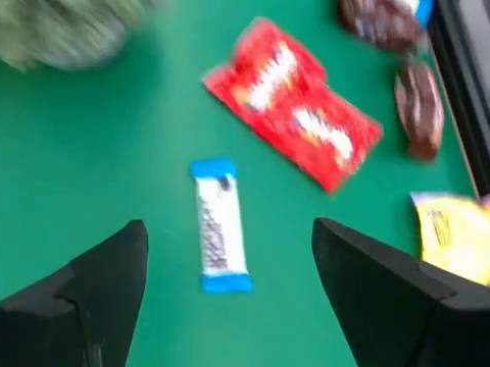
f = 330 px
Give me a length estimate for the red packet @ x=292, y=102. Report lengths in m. Estimated 0.139 meters.
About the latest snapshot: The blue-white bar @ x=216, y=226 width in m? roughly 0.031 meters
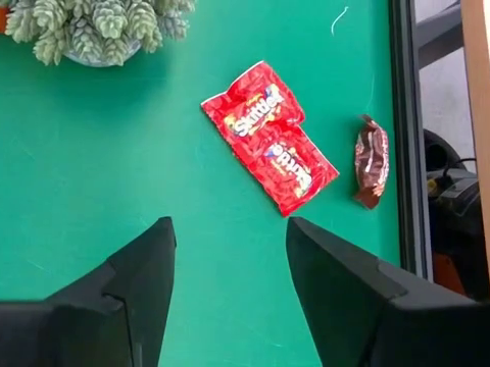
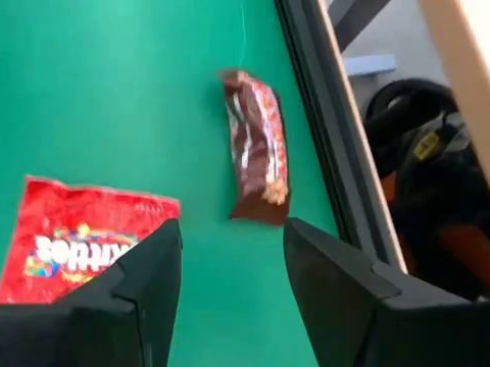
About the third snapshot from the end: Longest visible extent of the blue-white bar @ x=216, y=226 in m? About 0.100 meters.
